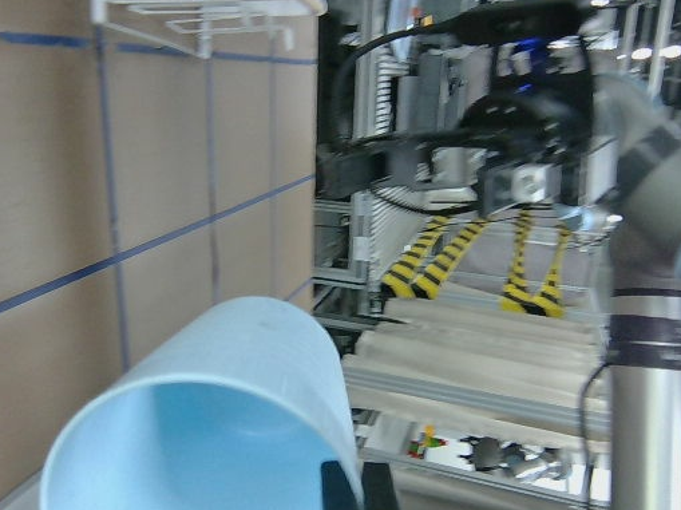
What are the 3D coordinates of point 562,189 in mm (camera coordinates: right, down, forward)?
(118, -35, 336)

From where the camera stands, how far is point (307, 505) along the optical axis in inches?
7.78

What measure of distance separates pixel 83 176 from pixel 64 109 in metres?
0.073

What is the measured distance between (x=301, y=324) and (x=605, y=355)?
0.437 meters

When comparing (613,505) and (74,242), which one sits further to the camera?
(74,242)

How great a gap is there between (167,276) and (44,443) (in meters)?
0.272

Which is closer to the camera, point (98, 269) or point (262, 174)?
point (98, 269)

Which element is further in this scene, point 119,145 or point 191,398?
point 119,145

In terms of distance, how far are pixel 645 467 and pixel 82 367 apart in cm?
57.5

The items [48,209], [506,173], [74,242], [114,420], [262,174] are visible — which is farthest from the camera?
[262,174]

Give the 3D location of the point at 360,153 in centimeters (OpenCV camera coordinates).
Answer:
(1.2, -6.2, 38.0)

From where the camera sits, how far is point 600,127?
398 millimetres

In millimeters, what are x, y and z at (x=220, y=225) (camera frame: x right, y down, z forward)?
(-191, -47, 973)

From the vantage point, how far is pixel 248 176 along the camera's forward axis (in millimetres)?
1051

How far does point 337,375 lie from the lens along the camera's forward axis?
0.189 m

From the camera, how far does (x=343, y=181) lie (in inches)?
14.51

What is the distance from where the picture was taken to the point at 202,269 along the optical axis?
93.5 centimetres

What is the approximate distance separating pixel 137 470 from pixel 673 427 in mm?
485

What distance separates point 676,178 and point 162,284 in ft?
2.040

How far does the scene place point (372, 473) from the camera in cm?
14.9

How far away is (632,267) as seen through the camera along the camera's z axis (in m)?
0.506

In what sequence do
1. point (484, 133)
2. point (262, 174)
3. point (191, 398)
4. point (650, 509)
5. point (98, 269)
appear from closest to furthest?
1. point (191, 398)
2. point (484, 133)
3. point (650, 509)
4. point (98, 269)
5. point (262, 174)

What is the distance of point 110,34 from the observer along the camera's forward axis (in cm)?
67.0
